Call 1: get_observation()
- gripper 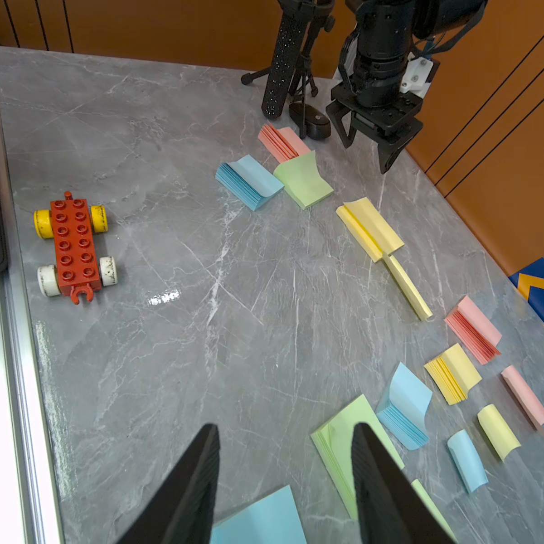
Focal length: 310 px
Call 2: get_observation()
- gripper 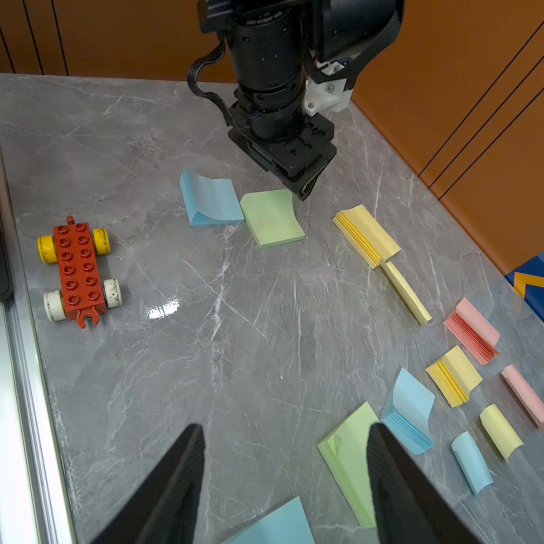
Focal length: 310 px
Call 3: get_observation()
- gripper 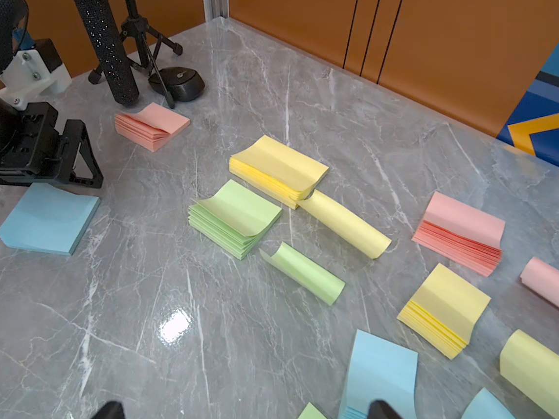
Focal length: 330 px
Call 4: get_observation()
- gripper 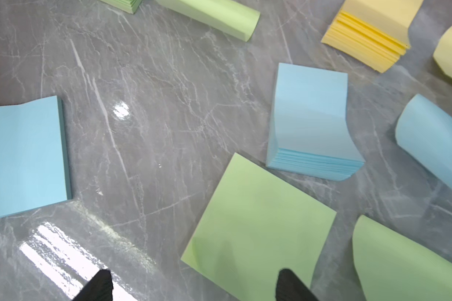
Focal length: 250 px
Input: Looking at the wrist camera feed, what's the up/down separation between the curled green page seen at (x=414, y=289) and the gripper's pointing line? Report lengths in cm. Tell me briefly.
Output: Just 6.3cm down.
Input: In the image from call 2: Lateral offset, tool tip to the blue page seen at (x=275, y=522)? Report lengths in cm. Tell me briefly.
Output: Roughly 1.1cm to the left for the blue page seen at (x=275, y=522).
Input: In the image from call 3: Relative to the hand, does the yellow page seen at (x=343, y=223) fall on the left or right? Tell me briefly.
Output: Right, that's it.
